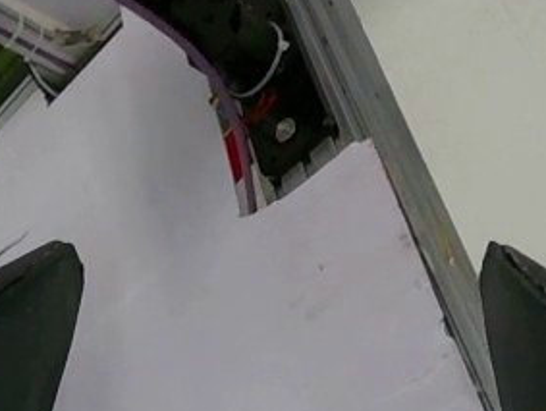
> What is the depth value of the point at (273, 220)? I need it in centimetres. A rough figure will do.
55 centimetres
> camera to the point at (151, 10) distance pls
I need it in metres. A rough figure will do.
0.51 metres
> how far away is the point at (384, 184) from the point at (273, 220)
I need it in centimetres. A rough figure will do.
10 centimetres
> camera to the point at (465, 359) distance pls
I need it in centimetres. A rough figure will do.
40 centimetres
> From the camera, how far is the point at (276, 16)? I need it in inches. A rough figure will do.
25 inches
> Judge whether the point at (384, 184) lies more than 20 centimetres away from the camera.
yep
